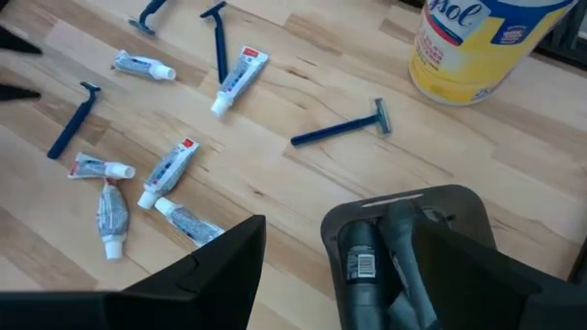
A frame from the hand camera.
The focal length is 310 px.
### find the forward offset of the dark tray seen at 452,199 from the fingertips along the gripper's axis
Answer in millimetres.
About 141 millimetres along the axis.

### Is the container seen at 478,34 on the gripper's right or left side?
Right, no doubt.

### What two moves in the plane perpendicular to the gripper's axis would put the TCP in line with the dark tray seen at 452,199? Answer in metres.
In the tool frame, pointing the fingers straight at the dark tray seen at 452,199 calls for a shift of 0.11 metres right and 0.05 metres down.

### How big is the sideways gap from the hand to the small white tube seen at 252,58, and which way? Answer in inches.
From here, 3 inches left.

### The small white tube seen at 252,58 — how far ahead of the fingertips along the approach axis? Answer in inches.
About 13 inches.

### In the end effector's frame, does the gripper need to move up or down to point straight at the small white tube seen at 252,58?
Move up.

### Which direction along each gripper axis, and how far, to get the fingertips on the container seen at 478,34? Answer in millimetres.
You'd move 120 millimetres right, 74 millimetres up and 168 millimetres forward.

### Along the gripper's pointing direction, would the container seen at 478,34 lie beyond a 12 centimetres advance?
yes

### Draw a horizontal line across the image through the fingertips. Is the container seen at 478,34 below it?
No.

